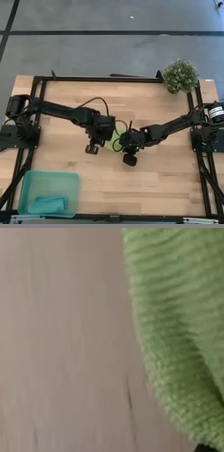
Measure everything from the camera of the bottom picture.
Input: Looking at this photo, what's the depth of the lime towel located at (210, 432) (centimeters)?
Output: 10.0 centimeters
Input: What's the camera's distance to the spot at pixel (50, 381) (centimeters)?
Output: 12.3 centimeters
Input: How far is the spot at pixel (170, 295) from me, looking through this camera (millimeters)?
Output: 109 millimeters
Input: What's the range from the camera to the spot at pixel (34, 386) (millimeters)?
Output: 125 millimeters
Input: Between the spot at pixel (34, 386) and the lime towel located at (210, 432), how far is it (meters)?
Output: 0.050 meters
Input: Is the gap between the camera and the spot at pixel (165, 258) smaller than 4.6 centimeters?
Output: No
